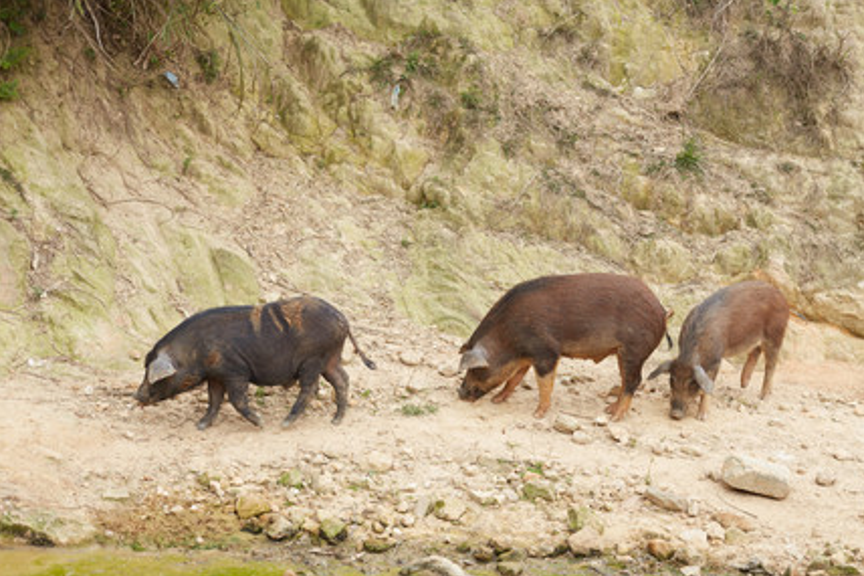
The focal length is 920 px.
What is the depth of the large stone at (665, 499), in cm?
694.5
